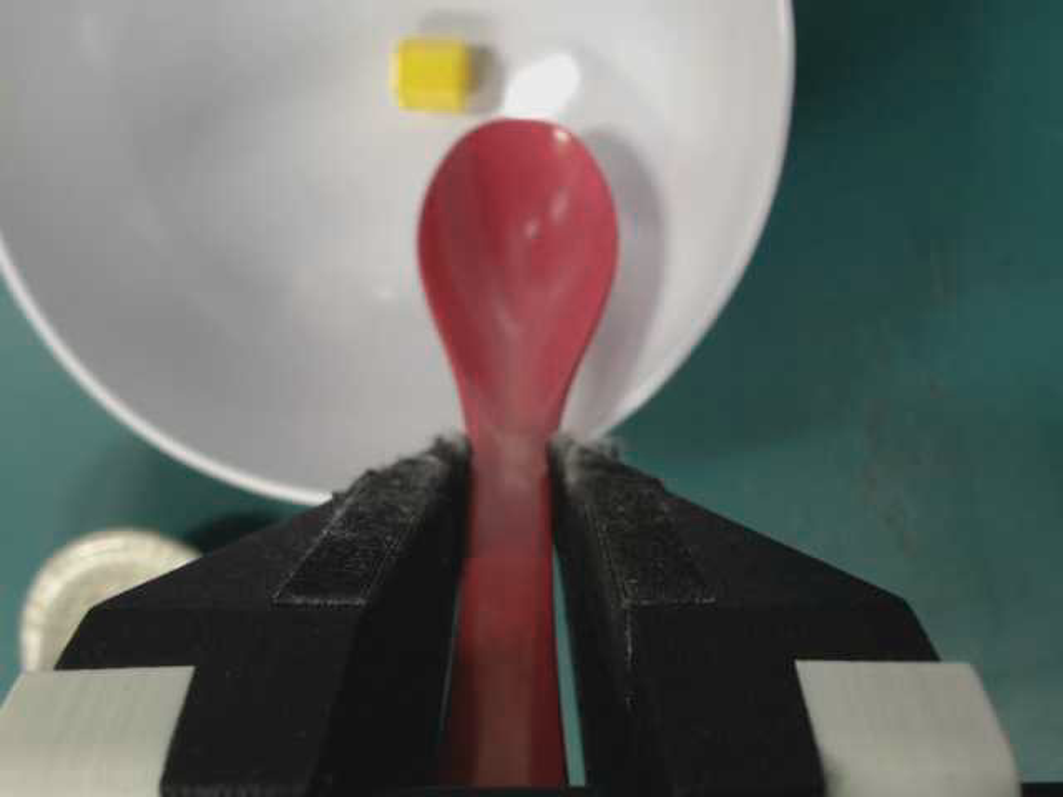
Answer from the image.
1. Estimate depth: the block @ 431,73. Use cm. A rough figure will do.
22 centimetres
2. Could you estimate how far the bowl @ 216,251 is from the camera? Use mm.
225 millimetres
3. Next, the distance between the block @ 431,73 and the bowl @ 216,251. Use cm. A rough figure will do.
6 centimetres
